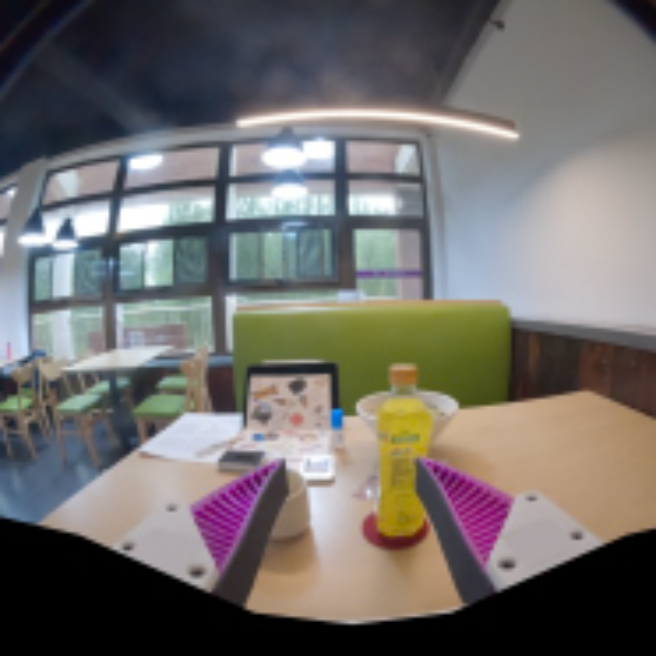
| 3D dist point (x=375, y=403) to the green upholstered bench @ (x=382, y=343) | 29 inches |
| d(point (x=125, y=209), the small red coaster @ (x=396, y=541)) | 154 inches |
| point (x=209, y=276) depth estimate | 121 inches |
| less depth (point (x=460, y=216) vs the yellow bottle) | The yellow bottle |
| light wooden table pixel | (x=576, y=463) |
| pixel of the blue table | No blue table in this image |
